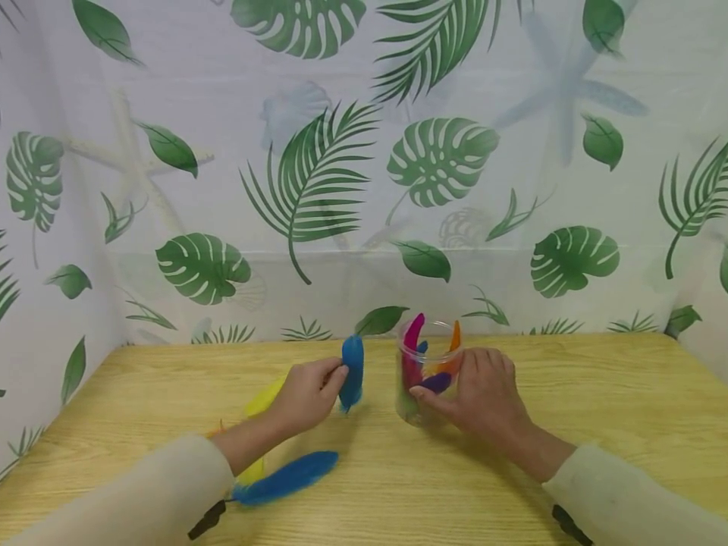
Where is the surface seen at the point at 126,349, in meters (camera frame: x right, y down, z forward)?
(-0.430, 0.155, 0.709)

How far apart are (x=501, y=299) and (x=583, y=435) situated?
0.244 meters

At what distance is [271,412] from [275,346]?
0.289 meters

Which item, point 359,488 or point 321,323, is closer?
point 359,488

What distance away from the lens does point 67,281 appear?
557 mm

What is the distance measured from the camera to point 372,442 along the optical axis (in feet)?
1.700

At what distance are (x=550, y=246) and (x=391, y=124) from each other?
328mm

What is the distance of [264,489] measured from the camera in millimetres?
459

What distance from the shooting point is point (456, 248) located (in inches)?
23.81

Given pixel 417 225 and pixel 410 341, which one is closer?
pixel 410 341

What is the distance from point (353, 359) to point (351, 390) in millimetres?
53

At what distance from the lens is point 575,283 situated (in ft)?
2.149

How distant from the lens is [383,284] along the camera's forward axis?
2.099 ft

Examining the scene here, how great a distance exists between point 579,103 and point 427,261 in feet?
1.001

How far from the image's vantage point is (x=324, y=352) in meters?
0.672

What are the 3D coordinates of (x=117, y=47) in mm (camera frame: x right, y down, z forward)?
(-295, -299, 467)

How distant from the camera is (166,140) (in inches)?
20.50

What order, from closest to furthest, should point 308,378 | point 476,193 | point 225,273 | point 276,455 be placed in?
point 308,378 → point 276,455 → point 476,193 → point 225,273

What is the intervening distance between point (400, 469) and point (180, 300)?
0.453 metres

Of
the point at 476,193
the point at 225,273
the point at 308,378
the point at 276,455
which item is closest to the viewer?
the point at 308,378

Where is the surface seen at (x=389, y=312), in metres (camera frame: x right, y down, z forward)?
(0.044, 0.076, 0.678)

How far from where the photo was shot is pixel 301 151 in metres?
0.526
